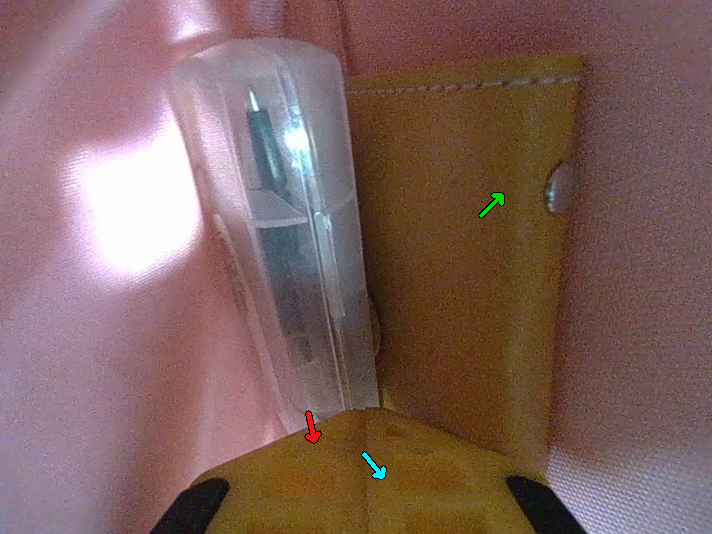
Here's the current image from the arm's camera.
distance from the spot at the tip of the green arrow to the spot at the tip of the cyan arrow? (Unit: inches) 1.8 inches.
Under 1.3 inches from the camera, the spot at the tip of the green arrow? No.
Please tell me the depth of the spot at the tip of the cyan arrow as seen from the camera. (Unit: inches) 2.5 inches.
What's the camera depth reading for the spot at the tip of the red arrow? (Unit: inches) 3.0 inches.
